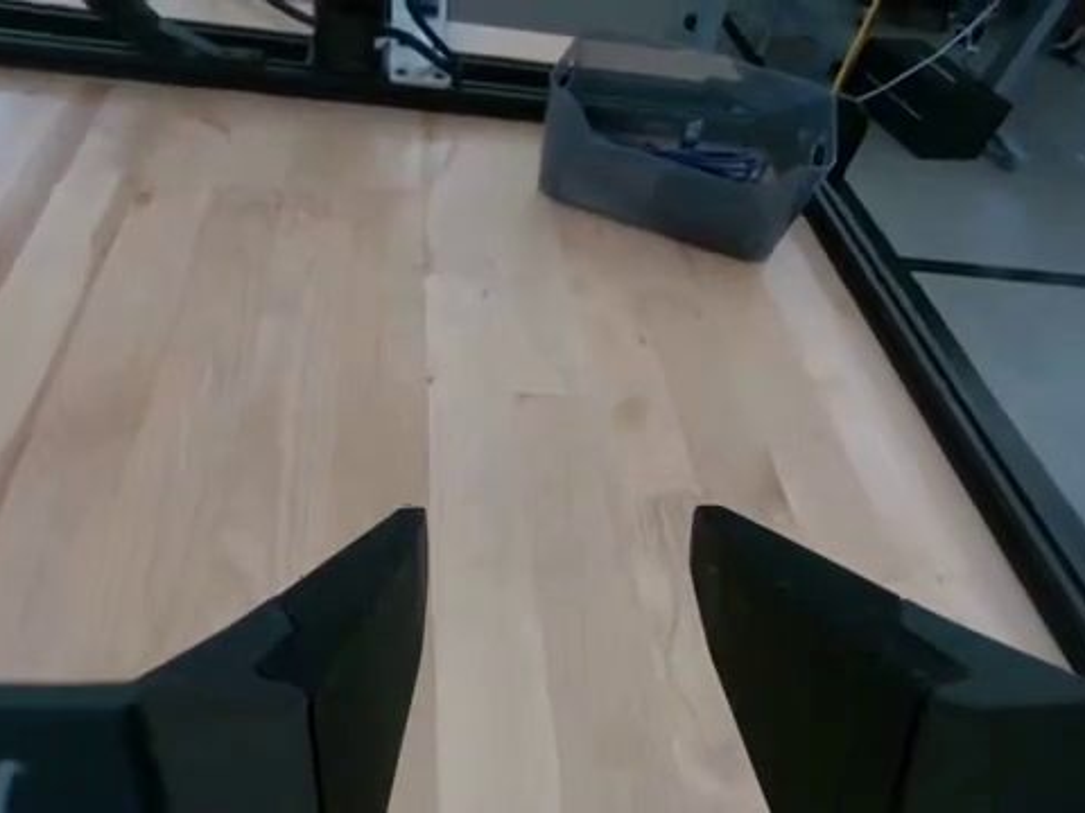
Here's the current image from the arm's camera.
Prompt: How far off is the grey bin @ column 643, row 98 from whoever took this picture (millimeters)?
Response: Close to 524 millimeters.

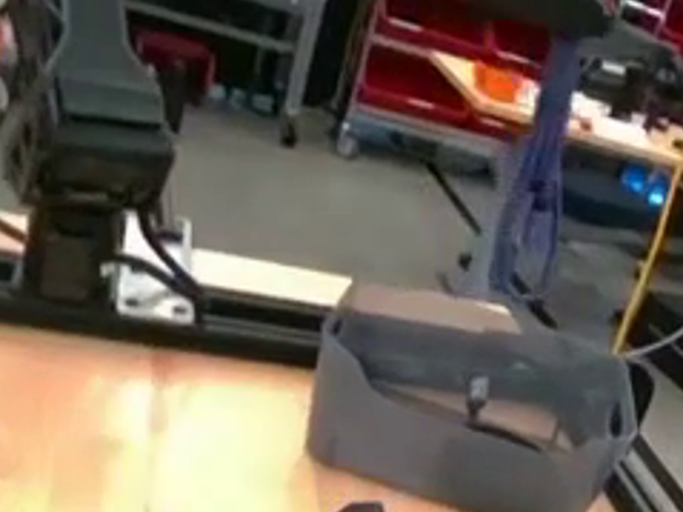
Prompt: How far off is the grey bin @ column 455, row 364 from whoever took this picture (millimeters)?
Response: Close to 595 millimeters.

